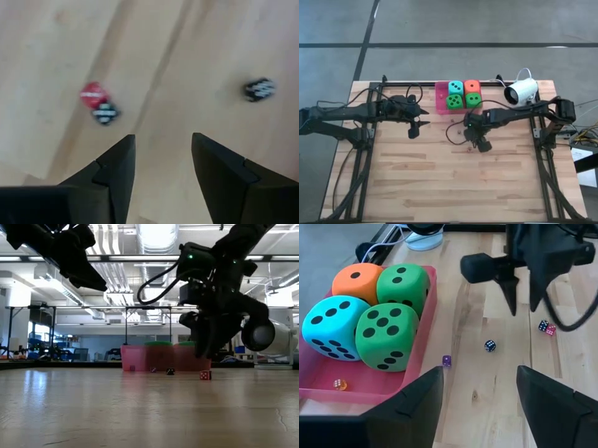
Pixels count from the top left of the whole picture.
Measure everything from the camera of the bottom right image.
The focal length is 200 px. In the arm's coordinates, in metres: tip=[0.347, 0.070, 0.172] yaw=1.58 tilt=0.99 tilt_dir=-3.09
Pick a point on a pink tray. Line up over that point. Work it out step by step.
Pink tray: pixel (299, 380)
Where the gripper would land: (482, 439)
Error right in the image ≈ -0.276 m
Error up in the image ≈ 0.084 m
Image right, in the arm's axes = (cos(yaw), sin(yaw)) = (cos(1.58), sin(1.58)) = (-0.009, 1.000)
Image up, in the arm's axes = (-sin(yaw), cos(yaw)) = (-1.000, -0.009)
Move = error right × image right + error up × image up = -0.276 × (-0.009, 1.000) + 0.084 × (-1.000, -0.009) = (-0.082, -0.277) m
Target = tip + move = (0.347, 0.070) + (-0.082, -0.277) = (0.265, -0.207) m
Length of the move = √((-0.082)² + (-0.277)²) = 0.289 m
Lined up before the move (within 0.02 m)? 0.289 ≥ 0.02, so no
